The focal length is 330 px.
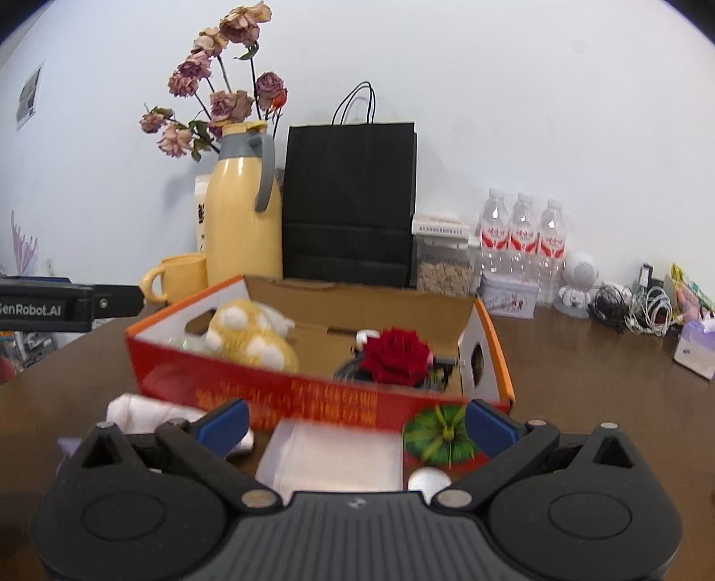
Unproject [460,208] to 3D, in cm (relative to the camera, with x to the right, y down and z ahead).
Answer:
(21.0, -23.5, 63.6)

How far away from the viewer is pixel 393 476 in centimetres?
17.5

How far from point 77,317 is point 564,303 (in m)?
0.745

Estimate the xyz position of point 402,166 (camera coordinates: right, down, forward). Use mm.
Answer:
(77, -270, 527)

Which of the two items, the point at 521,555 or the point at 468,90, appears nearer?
the point at 521,555

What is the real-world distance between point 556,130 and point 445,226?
367mm

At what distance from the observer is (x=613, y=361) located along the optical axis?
1.281ft

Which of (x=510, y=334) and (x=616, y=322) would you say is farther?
(x=616, y=322)

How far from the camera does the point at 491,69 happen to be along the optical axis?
502mm

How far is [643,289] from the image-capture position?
0.528m

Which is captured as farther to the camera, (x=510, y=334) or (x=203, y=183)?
(x=203, y=183)

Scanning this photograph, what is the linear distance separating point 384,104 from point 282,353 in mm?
586

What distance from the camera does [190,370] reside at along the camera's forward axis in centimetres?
23.9

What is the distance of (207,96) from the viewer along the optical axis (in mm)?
655

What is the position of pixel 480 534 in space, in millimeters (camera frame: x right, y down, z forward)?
(21, 36, 45)

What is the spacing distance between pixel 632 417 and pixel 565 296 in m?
0.393

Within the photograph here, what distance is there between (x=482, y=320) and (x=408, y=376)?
5.24 inches

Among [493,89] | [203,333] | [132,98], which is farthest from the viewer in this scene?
[132,98]

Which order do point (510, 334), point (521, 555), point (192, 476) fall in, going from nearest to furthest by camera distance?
1. point (521, 555)
2. point (192, 476)
3. point (510, 334)

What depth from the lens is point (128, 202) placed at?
0.823m

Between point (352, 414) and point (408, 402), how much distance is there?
3.9cm

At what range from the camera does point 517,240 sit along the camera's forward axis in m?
0.584

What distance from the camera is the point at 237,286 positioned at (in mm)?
437
